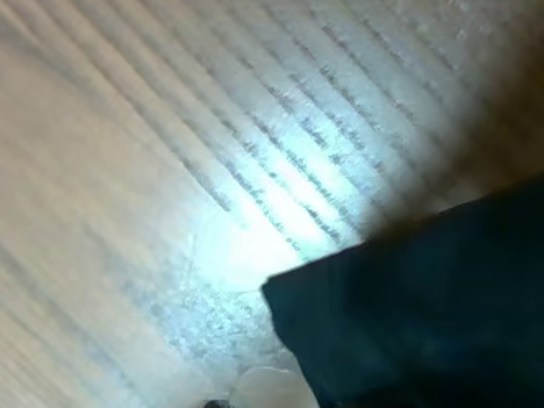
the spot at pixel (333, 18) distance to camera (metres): 0.112
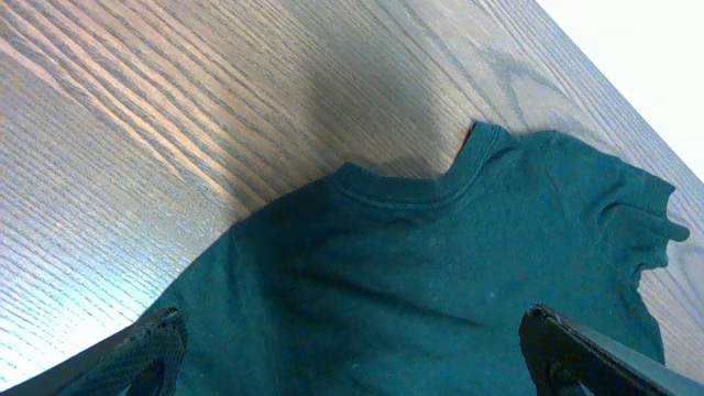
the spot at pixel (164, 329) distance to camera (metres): 0.086
